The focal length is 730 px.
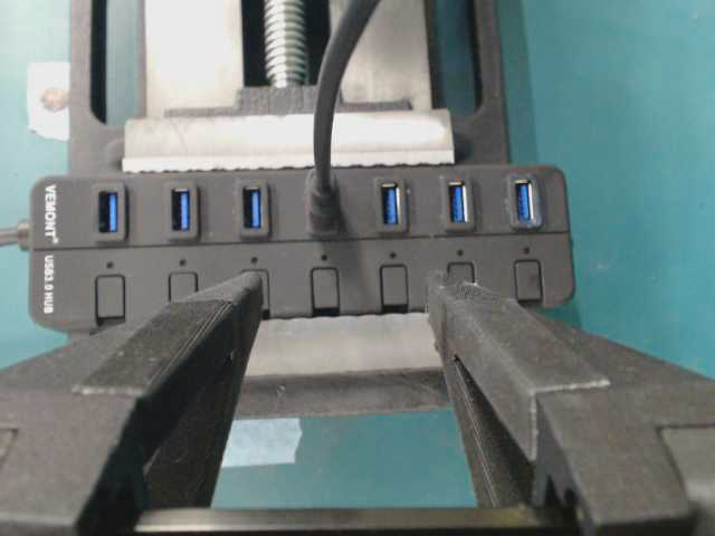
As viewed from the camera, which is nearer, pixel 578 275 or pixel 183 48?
pixel 183 48

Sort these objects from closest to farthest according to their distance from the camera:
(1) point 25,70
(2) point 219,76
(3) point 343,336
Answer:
(3) point 343,336
(2) point 219,76
(1) point 25,70

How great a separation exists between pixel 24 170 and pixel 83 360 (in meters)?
0.21

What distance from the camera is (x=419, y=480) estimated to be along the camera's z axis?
0.27m

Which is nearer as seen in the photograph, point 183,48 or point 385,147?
point 385,147

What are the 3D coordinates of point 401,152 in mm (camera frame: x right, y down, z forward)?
(15, -39, 225)

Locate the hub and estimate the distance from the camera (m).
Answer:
(303, 290), 0.216 m

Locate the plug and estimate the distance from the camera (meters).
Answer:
(322, 212), 0.201 meters

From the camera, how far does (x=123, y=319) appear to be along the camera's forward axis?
0.21 metres

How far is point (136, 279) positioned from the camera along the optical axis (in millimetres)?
213

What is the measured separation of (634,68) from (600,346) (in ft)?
0.76

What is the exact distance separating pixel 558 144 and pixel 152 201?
0.528 ft

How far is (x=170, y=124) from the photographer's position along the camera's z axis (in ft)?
0.73

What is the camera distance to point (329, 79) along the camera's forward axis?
0.12 metres

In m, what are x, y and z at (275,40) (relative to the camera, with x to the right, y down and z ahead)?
(-0.025, -0.078, 0.240)

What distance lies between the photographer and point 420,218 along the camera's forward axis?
8.74 inches

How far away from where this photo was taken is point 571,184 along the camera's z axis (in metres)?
0.29

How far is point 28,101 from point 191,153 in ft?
0.32

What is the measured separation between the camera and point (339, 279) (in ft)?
0.71
